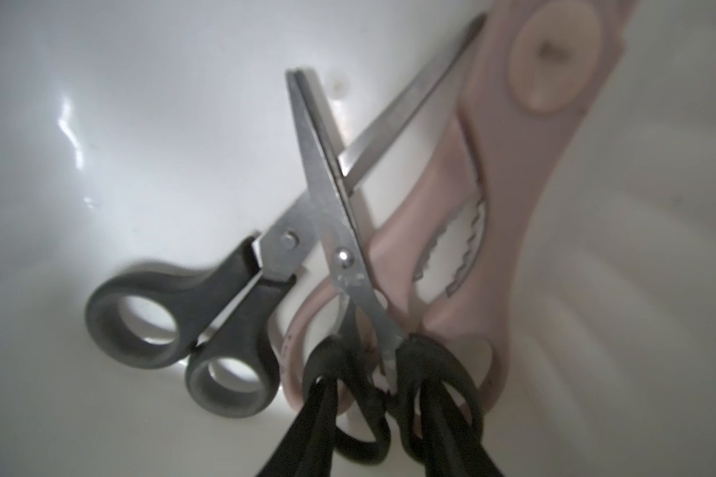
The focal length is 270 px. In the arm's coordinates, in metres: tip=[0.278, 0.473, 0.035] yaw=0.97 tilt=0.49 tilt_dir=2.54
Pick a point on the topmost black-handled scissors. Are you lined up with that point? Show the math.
Topmost black-handled scissors: pixel (345, 264)
Where the gripper would land: (379, 391)
Offset right in the picture ≈ -0.011 m
Offset up in the picture ≈ 0.043 m
Picture right, in the arm's axes = (cos(yaw), sin(yaw)) = (cos(0.97), sin(0.97)) = (0.565, 0.825)
Picture up, in the arm's axes = (-sin(yaw), cos(yaw)) = (-0.825, 0.565)
Move = offset right · picture right + offset up · picture up = -0.011 · (0.565, 0.825) + 0.043 · (-0.825, 0.565) = (-0.042, 0.015) m
Goal = tip + move = (0.278, 0.473) + (-0.042, 0.015) = (0.236, 0.488) m
Length of the move = √((-0.042)² + 0.015²) = 0.045 m
Lined up (within 0.02 m)? 0.045 ≥ 0.02, so no
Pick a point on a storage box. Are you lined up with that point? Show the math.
Storage box: pixel (124, 103)
Where the gripper would land: (379, 391)
Offset right in the picture ≈ -0.069 m
Offset up in the picture ≈ 0.083 m
Picture right, in the arm's axes = (cos(yaw), sin(yaw)) = (cos(0.97), sin(0.97)) = (0.565, 0.825)
Picture up, in the arm's axes = (-sin(yaw), cos(yaw)) = (-0.825, 0.565)
Move = offset right · picture right + offset up · picture up = -0.069 · (0.565, 0.825) + 0.083 · (-0.825, 0.565) = (-0.107, -0.010) m
Goal = tip + move = (0.278, 0.473) + (-0.107, -0.010) = (0.171, 0.463) m
Length of the move = √((-0.107)² + (-0.010)²) = 0.107 m
Lined up (within 0.02 m)? 0.107 ≥ 0.02, so no
